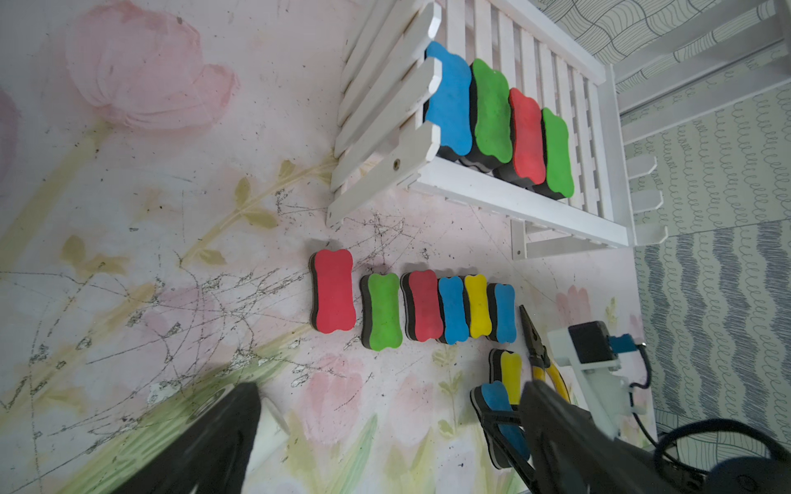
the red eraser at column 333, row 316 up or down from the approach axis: Down
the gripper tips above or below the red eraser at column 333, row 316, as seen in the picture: Below
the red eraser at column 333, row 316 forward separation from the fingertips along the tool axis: 13 cm
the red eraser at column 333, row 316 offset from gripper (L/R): Left by 5 cm
